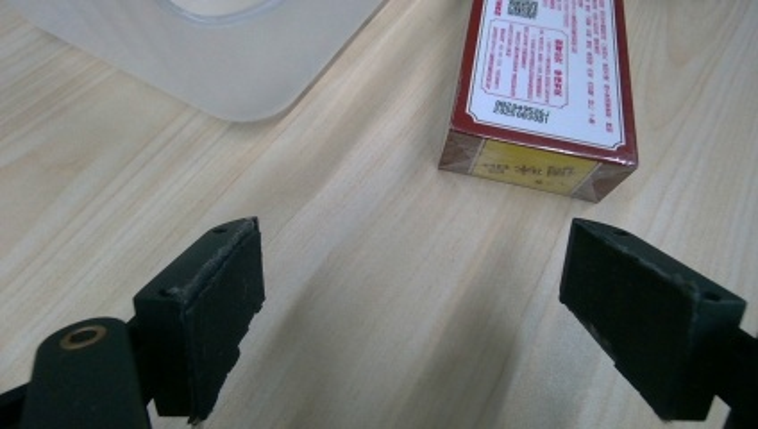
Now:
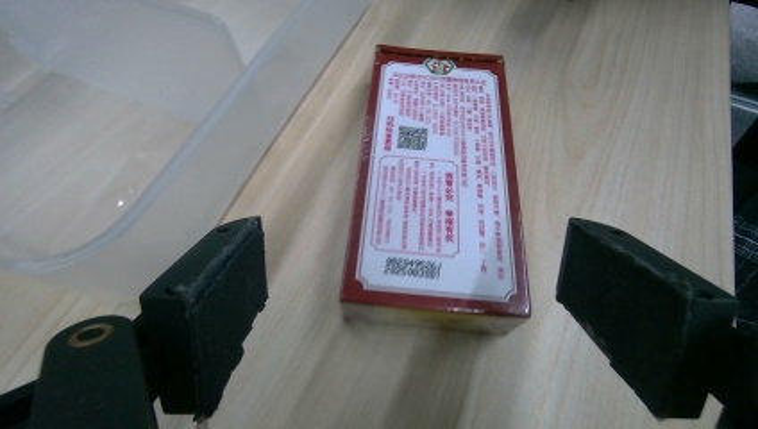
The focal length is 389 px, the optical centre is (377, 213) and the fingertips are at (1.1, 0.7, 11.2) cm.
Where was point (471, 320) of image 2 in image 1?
[571, 172]
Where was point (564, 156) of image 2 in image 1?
[666, 59]
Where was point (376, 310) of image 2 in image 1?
[481, 145]
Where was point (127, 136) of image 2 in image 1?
out of view
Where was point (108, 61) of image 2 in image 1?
out of view
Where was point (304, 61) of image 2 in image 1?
out of view
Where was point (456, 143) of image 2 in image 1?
[567, 17]
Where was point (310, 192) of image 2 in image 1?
[407, 61]
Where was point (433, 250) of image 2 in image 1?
[542, 100]
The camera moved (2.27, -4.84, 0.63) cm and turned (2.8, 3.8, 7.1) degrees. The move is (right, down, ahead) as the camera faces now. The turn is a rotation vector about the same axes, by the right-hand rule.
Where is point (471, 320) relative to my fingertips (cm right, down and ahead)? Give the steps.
Same point in image 1: (571, 172)
Lens distortion: small
Without the rotation = (571, 172) rotated by (-2.8, -3.8, -7.1) degrees = (534, 171)
Parallax in y = 171 - 320 = -149 px
Pixels from centre = 171 - 213 = -42 px
Depth = (focal length * move down - pixels from centre * move ahead) / parallax = (389 * (-4.84) - (-42) * 0.63) / (-149) = (-1882.76 - (-26.46)) / (-149) = -1856.3 / (-149) = 12.5 cm
Right of the camera = (x - centre x) * depth / focal length = (471 - 377) * 12.5 / 389 = 3.0 cm
Down from the camera = (y - centre y) * depth / focal length = (320 - 213) * 12.5 / 389 = 3.4 cm
From the fingertips = (right, down, depth) - fingertips = (3.0, 3.4, 12.5) - (1.1, 0.7, 11.2) = (1.9, 2.7, 1.3) cm
Is that point where the fingertips would close? no
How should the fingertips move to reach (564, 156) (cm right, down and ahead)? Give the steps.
Same point in image 1: (666, 59)
Lens distortion: small
Without the rotation = (666, 59) rotated by (-2.8, -3.8, -7.1) degrees = (604, 56)
Parallax in y = 56 - 156 = -100 px
Pixels from centre = 56 - 213 = -157 px
Depth = (focal length * move down - pixels from centre * move ahead) / parallax = (389 * (-4.84) - (-157) * 0.63) / (-100) = (-1882.76 - (-98.91)) / (-100) = -1783.85 / (-100) = 17.8 cm
Right of the camera = (x - centre x) * depth / focal length = (564 - 377) * 17.8 / 389 = 8.6 cm
Down from the camera = (y - centre y) * depth / focal length = (156 - 213) * 17.8 / 389 = -2.6 cm
From the fingertips = (right, down, depth) - fingertips = (8.6, -2.6, 17.8) - (1.1, 0.7, 11.2) = (7.5, -3.3, 6.6) cm
Is that point where the fingertips would close? no
